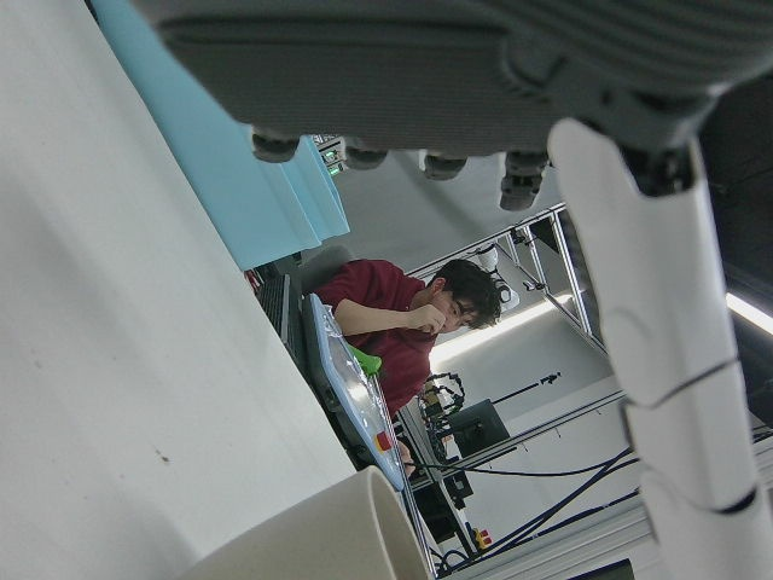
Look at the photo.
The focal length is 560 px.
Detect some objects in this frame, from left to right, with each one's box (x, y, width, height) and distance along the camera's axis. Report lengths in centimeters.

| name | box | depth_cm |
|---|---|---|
| light blue box | [93, 0, 256, 271] | 55.9 |
| white cup | [181, 468, 249, 112] | 20.4 |
| light blue tray | [304, 294, 101, 198] | 83.1 |
| red emergency stop button | [374, 431, 19, 21] | 88.4 |

